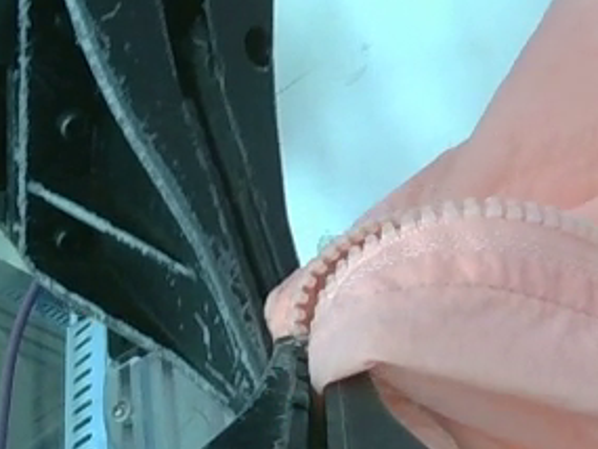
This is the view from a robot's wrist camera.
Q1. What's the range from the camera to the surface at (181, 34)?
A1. Depth: 17.4 cm.

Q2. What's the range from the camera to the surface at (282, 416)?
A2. Depth: 10.5 cm.

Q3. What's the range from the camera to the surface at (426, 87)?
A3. Depth: 42.2 cm.

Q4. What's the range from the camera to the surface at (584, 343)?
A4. Depth: 12.7 cm.

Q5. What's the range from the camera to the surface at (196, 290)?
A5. Depth: 17.0 cm.

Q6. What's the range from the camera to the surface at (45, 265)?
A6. Depth: 19.5 cm.

